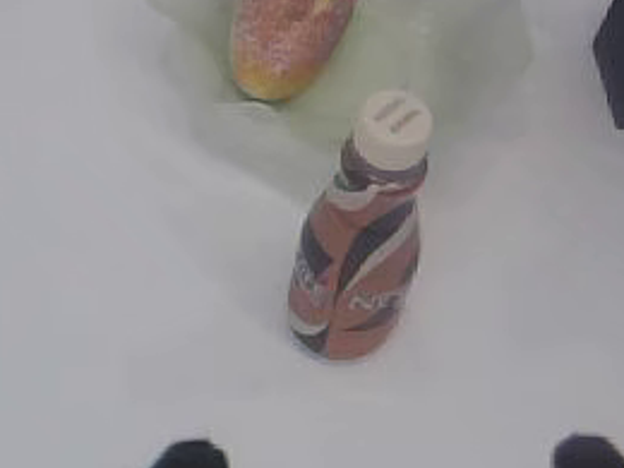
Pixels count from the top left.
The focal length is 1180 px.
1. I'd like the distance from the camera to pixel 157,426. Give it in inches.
22.4 inches
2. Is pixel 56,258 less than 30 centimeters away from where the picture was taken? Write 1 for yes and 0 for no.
0
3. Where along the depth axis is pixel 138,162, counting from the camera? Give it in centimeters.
65.4 centimeters
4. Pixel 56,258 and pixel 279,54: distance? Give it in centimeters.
16.4 centimeters
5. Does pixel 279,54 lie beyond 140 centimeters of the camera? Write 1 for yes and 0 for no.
0
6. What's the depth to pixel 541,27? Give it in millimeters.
750 millimeters
